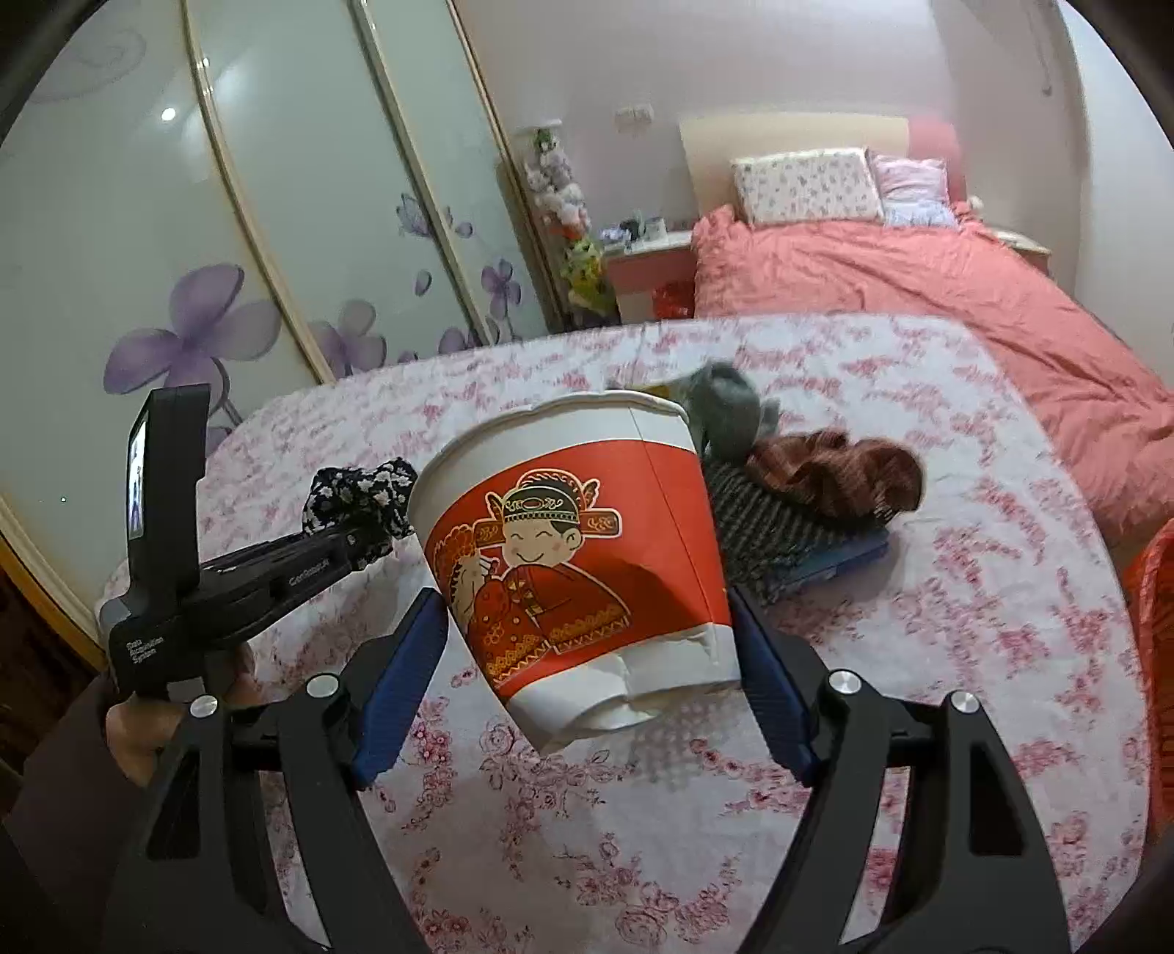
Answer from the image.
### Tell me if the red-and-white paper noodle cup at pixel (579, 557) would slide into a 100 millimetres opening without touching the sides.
yep

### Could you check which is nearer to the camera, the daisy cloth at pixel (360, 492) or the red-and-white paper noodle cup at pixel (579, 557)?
the red-and-white paper noodle cup

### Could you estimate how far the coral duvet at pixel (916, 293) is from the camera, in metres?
0.941 metres

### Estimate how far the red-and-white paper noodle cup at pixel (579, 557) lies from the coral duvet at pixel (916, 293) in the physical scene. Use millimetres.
1360 millimetres

